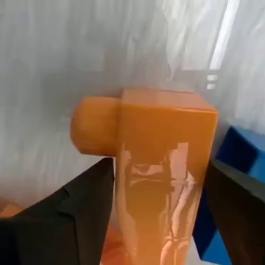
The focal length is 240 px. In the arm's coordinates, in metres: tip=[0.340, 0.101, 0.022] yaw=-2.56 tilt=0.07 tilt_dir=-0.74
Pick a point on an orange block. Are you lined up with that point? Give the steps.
Orange block: pixel (163, 169)
Spot straight below the gripper: (158, 172)
Gap right in the image ≈ 0.001 m
Gap up in the image ≈ 0.007 m
Image right, in the arm's axes = (cos(yaw), sin(yaw)) = (cos(-2.56), sin(-2.56)) = (-0.836, -0.549)
Image up, in the arm's axes = (-sin(yaw), cos(yaw)) = (0.549, -0.836)
Move = gap right × image right + gap up × image up = 0.001 × (-0.836, -0.549) + 0.007 × (0.549, -0.836) = (0.003, -0.006) m
Target = tip + move = (0.340, 0.101) + (0.003, -0.006) = (0.343, 0.095) m
Length of the move = √(0.003² + (-0.006)²) = 0.007 m
Lined up (within 0.02 m)? 0.007 < 0.02, so yes
